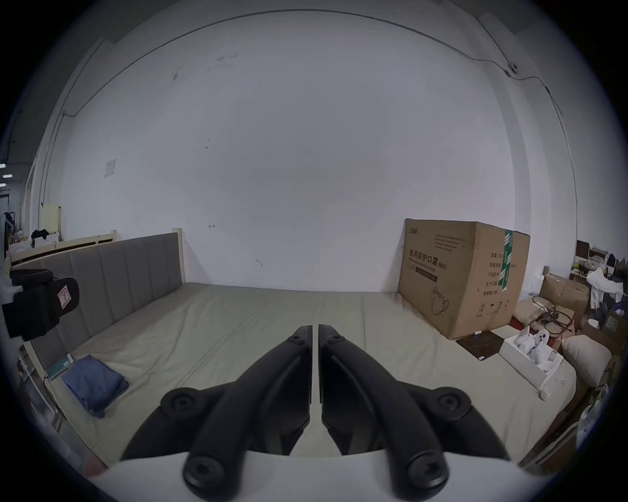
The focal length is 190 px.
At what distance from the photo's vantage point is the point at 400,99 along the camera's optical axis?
927mm

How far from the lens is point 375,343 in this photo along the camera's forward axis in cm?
61.4

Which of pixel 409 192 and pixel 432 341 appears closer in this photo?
pixel 432 341

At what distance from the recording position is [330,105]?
3.120ft

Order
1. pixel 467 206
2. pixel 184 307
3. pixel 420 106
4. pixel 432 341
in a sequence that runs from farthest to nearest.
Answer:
pixel 467 206
pixel 420 106
pixel 184 307
pixel 432 341

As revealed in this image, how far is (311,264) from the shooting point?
113.4 cm

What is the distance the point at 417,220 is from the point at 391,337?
68.1cm

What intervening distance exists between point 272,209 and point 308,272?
0.445 m

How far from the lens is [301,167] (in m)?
1.032

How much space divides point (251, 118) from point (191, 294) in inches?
45.62

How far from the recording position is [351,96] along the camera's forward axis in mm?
935

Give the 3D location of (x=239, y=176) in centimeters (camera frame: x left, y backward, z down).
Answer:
(46.0, -102.9, -46.3)

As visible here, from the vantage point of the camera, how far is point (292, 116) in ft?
3.164

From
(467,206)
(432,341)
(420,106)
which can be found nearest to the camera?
(432,341)

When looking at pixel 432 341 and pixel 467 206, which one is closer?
pixel 432 341

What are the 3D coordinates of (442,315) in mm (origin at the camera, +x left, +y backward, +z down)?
(-577, -674, 287)

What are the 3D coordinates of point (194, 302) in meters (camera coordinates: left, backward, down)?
(0.629, -0.830, 0.269)

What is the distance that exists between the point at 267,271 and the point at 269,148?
2.501ft

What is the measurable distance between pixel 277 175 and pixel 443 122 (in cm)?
131.1

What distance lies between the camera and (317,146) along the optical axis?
3.309ft

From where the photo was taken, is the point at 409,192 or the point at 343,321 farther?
the point at 409,192

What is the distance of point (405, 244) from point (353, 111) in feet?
3.056

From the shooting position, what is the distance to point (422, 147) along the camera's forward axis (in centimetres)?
100.3
